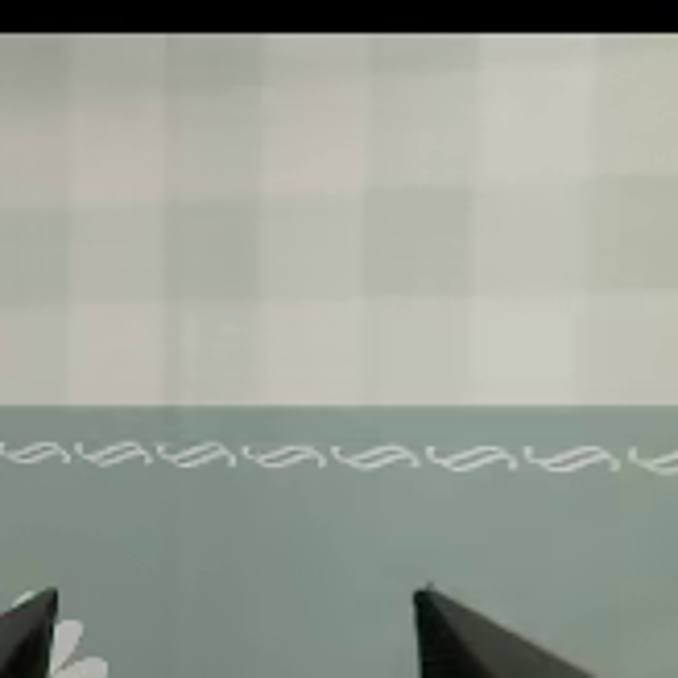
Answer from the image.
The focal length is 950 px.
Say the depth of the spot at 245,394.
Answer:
380mm
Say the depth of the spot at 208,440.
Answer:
381mm
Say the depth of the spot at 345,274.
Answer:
378mm
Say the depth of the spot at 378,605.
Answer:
366mm
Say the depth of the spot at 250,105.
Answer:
386mm
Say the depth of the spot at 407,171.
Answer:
376mm
